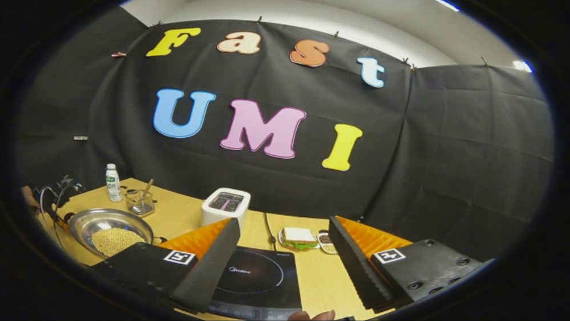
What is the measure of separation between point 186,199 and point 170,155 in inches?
10.77

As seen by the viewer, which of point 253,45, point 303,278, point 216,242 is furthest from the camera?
point 253,45

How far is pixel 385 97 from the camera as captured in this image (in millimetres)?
748

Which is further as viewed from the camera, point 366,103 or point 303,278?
point 366,103

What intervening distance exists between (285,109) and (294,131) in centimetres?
11.9

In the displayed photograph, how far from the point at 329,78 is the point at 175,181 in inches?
38.09

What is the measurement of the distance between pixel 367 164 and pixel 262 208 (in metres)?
0.588

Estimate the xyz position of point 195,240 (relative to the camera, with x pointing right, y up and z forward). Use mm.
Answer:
(-62, -63, 93)

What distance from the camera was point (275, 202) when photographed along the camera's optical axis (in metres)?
0.812

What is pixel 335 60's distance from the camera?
2.269 feet

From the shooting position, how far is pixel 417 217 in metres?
0.641

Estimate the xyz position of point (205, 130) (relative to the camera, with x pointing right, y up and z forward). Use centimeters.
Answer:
(-36.4, 15.5, 71.8)

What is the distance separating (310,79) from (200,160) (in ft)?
2.178

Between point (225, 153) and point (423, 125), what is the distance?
1.057m

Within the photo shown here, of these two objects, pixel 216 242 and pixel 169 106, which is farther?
pixel 169 106

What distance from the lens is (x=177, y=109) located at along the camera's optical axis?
2.233 ft

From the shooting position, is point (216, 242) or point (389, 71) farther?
point (389, 71)

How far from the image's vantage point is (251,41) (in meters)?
0.641

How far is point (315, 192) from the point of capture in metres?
0.820

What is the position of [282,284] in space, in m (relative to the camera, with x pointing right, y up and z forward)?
(-0.006, -0.321, 0.288)

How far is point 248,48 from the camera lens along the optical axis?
650 mm

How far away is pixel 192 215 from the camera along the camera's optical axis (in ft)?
1.785

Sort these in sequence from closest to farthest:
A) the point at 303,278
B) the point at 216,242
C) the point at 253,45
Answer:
1. the point at 216,242
2. the point at 303,278
3. the point at 253,45
